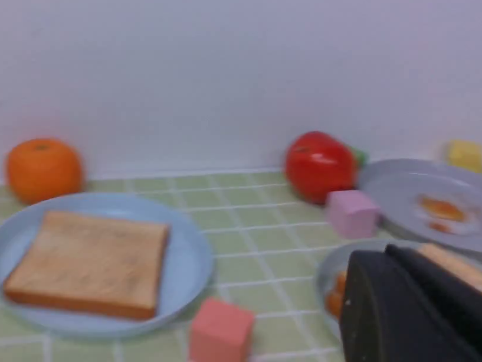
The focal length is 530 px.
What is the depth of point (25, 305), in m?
0.398
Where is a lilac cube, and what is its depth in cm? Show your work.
Position in the image: (352, 210)
Edge pixels: (325, 214), (378, 214)
Span in the image = 378 − 325 = 53 px
Real span ≈ 5.1 cm
Distance from the camera = focal length × real span ÷ span in the image = 530 × 5.1 ÷ 53 = 51.0 cm
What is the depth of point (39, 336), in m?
0.375
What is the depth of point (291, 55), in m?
0.591
